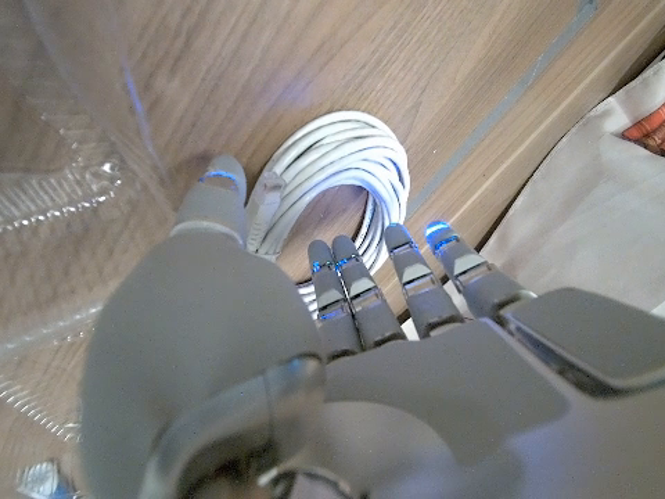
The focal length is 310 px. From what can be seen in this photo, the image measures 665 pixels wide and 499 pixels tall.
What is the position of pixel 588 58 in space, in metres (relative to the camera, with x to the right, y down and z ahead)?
(0.236, -0.162, 0.312)

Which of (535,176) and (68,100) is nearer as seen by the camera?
(68,100)

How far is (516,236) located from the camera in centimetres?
44.3

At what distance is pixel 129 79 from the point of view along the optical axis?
0.366 feet

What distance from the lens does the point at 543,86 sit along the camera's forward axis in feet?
0.969

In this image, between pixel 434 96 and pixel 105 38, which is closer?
pixel 105 38

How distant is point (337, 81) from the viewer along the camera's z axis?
0.165 metres

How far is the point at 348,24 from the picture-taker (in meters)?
0.149

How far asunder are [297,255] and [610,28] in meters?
0.333

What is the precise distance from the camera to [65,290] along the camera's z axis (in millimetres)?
145

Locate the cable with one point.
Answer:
(331, 164)

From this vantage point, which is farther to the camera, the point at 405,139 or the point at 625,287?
the point at 625,287

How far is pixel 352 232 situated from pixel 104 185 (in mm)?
179

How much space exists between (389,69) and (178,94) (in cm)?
11.6

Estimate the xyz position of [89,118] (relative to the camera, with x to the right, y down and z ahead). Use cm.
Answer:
(-9.1, -4.5, 11.1)

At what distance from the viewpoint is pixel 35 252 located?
4.98 inches

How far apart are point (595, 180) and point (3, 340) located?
54.0 cm

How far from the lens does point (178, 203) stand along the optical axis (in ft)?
0.501
